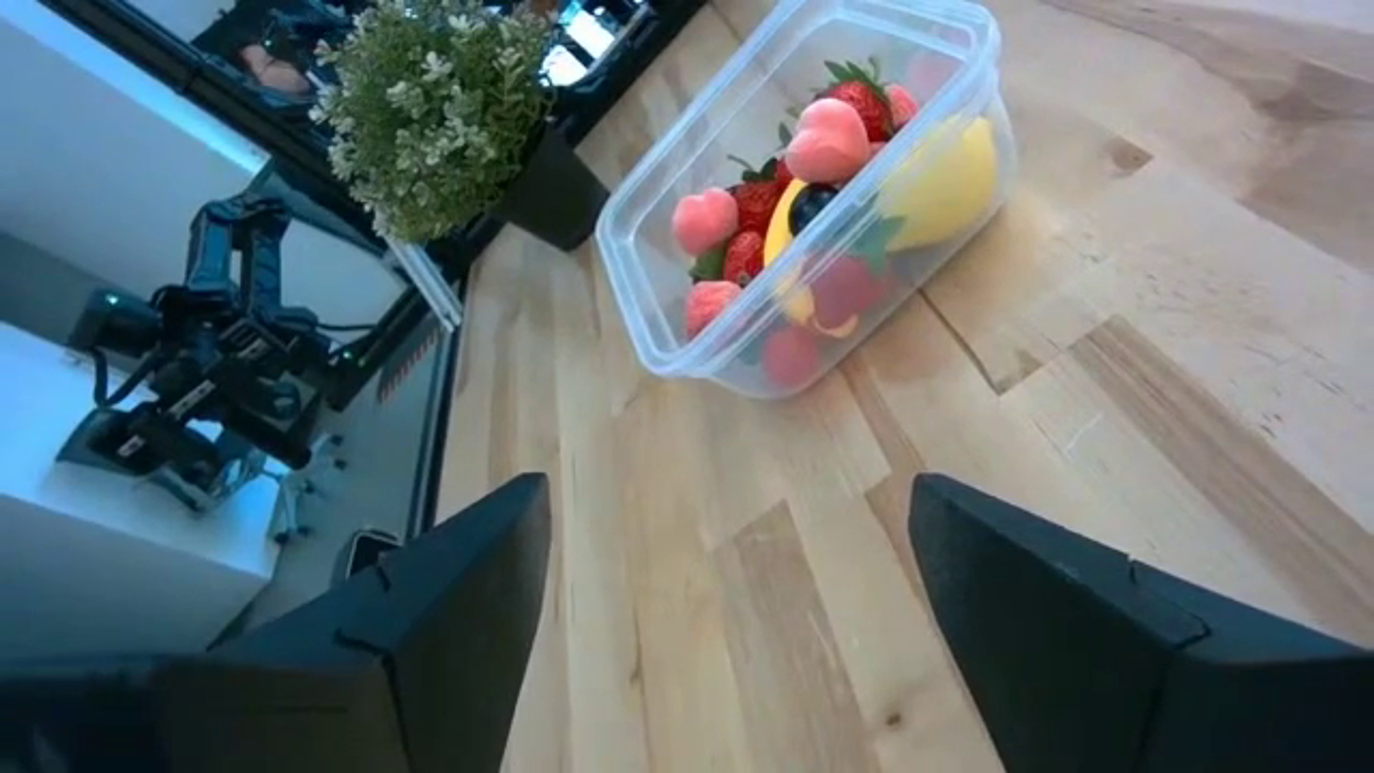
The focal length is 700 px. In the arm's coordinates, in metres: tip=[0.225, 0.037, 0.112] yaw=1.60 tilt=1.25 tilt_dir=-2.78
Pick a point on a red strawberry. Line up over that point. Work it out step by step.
Red strawberry: at (746, 245)
Where the gripper would land: (1080, 706)
Error right in the image ≈ -0.062 m
Error up in the image ≈ 0.217 m
Image right, in the arm's axes = (cos(yaw), sin(yaw)) = (cos(1.60), sin(1.60)) = (-0.029, 1.000)
Image up, in the arm's axes = (-sin(yaw), cos(yaw)) = (-1.000, -0.029)
Move = error right × image right + error up × image up = -0.062 × (-0.029, 1.000) + 0.217 × (-1.000, -0.029) = (-0.215, -0.068) m
Goal = tip + move = (0.225, 0.037) + (-0.215, -0.068) = (0.010, -0.031) m
Length of the move = √((-0.215)² + (-0.068)²) = 0.225 m
Lined up before the move (within 0.02 m)? 0.225 ≥ 0.02, so no
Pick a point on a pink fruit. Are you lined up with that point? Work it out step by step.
Pink fruit: at (709, 213)
Where the gripper would land: (1080, 706)
Error right in the image ≈ -0.071 m
Error up in the image ≈ 0.238 m
Image right, in the arm's axes = (cos(yaw), sin(yaw)) = (cos(1.60), sin(1.60)) = (-0.029, 1.000)
Image up, in the arm's axes = (-sin(yaw), cos(yaw)) = (-1.000, -0.029)
Move = error right × image right + error up × image up = -0.071 × (-0.029, 1.000) + 0.238 × (-1.000, -0.029) = (-0.236, -0.078) m
Goal = tip + move = (0.225, 0.037) + (-0.236, -0.078) = (-0.011, -0.041) m
Length of the move = √((-0.236)² + (-0.078)²) = 0.249 m
Lined up (within 0.02 m)? 0.249 ≥ 0.02, so no
